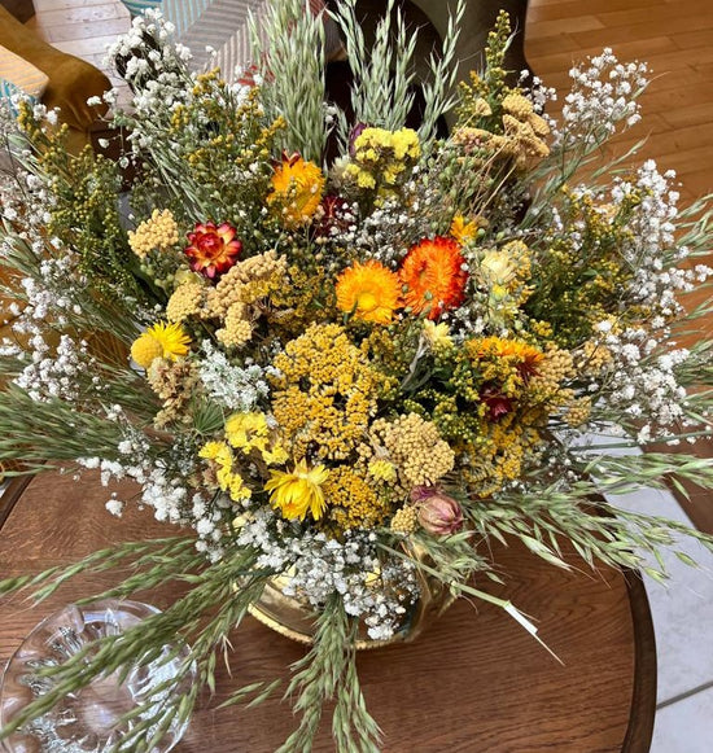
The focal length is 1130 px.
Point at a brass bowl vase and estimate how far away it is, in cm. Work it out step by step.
Pixel: (302, 612)
Edges: (253, 614), (453, 602)
Size in pixels = sqrt((453 - 253)^2 + (614 - 602)^2) = 200 px
Actual size ≈ 16.5 cm
Distance = focal length * actual size / size in pixels = 1130 * 16.5 / 200 = 93.2 cm
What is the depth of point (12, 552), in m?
1.04
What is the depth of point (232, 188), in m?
0.80
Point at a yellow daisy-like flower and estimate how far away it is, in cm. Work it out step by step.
Pixel: (297, 189)
Edges: (296, 154), (297, 224)
Size in pixels = sqrt((297 - 296)^2 + (224 - 154)^2) = 70 px
Actual size ≈ 5.1 cm
Distance = focal length * actual size / size in pixels = 1130 * 5.1 / 70 = 82.3 cm
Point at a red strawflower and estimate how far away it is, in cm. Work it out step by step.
Pixel: (433, 276)
Edges: (428, 318), (440, 236)
Size in pixels = sqrt((440 - 428)^2 + (318 - 236)^2) = 83 px
Actual size ≈ 5.7 cm
Distance = focal length * actual size / size in pixels = 1130 * 5.7 / 83 = 77.6 cm
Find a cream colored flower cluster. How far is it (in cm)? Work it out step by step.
Pixel: (231, 297)
Edges: (169, 320), (285, 271)
Size in pixels = sqrt((285 - 169)^2 + (320 - 271)^2) = 126 px
Actual size ≈ 8.6 cm
Distance = focal length * actual size / size in pixels = 1130 * 8.6 / 126 = 77.1 cm
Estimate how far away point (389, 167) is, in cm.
82.2
